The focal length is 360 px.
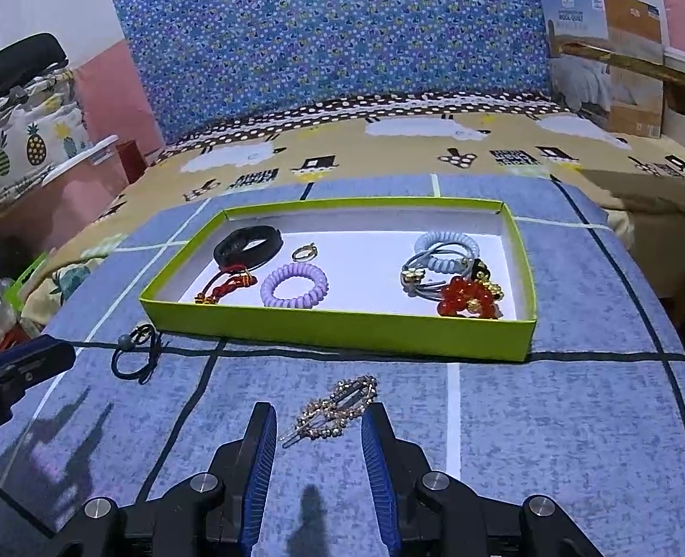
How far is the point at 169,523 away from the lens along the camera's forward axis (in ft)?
0.18

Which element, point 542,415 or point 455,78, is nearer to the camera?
point 542,415

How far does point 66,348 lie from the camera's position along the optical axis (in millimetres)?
171

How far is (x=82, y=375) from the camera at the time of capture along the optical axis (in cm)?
23.4

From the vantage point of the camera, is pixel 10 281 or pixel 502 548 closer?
pixel 502 548

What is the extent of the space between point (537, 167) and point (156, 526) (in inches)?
29.61

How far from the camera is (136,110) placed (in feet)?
4.22

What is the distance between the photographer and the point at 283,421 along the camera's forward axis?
0.596 ft

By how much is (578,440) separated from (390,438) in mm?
126

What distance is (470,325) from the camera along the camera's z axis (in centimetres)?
18.2

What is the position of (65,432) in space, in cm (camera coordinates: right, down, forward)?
(-20.4, 10.8, 18.6)

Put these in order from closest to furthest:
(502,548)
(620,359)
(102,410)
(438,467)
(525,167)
(502,548)
(438,467)
(620,359)
(102,410)
(525,167)

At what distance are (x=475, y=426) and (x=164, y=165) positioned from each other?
1.22 m

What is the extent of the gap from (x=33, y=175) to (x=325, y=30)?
3.701 feet

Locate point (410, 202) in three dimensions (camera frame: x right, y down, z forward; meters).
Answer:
(0.061, -0.069, 0.312)

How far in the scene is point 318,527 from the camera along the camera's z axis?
0.13 m

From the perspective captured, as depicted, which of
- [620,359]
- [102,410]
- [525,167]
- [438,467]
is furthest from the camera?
[525,167]

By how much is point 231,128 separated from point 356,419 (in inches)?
54.50

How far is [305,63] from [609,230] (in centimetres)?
128.7

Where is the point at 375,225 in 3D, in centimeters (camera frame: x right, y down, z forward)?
(3.1, -5.0, 32.9)

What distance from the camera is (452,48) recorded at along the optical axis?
113.3 cm

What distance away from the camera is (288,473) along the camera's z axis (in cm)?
15.6

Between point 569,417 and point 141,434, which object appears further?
point 141,434
